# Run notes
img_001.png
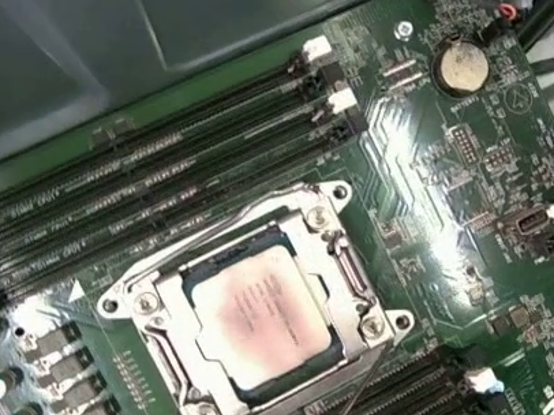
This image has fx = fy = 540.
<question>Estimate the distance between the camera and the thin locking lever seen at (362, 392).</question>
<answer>about 7.9 in</answer>
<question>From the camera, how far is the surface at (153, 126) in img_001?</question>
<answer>about 7.9 in</answer>
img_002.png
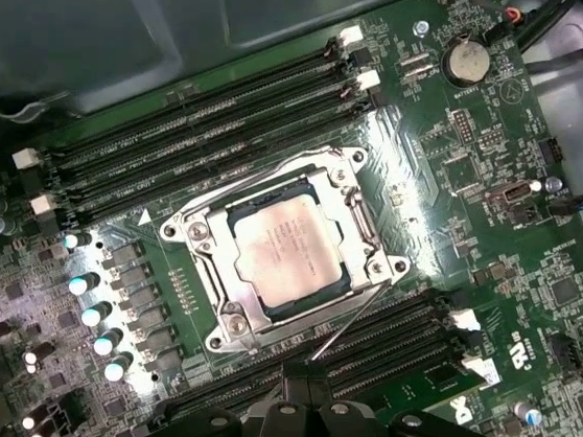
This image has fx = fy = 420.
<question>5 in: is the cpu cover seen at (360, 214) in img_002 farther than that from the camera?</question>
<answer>yes</answer>
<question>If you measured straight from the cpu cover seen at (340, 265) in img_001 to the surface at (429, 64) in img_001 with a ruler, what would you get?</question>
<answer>about 3.5 in</answer>
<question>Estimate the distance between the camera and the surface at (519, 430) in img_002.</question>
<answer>about 8.2 in</answer>
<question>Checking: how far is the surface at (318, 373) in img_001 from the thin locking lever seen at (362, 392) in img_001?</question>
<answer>about 0.8 in</answer>
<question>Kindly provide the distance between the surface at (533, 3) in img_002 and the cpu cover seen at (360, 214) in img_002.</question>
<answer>about 6.0 in</answer>
